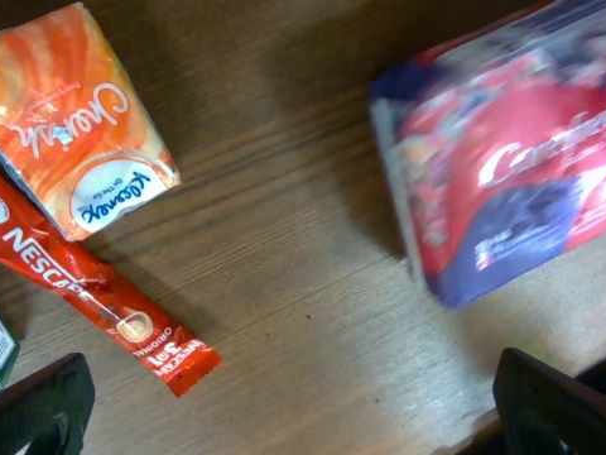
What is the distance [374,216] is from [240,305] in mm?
93

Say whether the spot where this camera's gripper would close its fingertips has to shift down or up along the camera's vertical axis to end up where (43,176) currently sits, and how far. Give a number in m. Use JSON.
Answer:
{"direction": "up", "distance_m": 0.053}

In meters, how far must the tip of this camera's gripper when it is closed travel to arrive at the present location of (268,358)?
0.169

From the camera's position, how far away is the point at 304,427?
11.53 inches

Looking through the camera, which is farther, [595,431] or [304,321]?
[304,321]

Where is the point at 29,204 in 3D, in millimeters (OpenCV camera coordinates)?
(-112, -10, 165)

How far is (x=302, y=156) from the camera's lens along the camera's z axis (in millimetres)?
211

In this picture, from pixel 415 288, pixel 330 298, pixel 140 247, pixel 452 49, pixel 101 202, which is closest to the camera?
pixel 101 202

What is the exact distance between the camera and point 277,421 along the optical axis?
0.281m

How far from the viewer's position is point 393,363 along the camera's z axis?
297 millimetres

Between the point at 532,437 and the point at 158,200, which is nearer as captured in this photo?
the point at 532,437

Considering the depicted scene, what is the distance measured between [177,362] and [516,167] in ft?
0.652

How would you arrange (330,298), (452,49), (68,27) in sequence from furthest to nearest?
(330,298) → (452,49) → (68,27)

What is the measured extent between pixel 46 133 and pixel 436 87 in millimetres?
151

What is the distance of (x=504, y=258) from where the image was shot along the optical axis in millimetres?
216

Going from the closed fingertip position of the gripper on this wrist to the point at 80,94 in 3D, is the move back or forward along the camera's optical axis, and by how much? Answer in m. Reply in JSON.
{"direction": "forward", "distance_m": 0.048}

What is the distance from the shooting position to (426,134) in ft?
0.572

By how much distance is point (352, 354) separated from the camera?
280mm

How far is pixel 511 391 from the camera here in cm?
8.9

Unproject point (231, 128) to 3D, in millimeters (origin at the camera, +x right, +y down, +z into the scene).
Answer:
(-34, -47, 193)

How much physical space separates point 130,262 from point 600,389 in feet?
1.442

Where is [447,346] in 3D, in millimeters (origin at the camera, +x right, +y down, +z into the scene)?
(109, 90, 310)

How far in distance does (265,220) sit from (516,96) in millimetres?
131

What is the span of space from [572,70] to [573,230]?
87mm

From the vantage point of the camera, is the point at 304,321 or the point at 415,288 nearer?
the point at 304,321

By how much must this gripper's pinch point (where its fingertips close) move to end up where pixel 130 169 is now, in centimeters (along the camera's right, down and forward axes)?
(-6.5, -5.6, 6.3)

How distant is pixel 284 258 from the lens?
0.759 feet
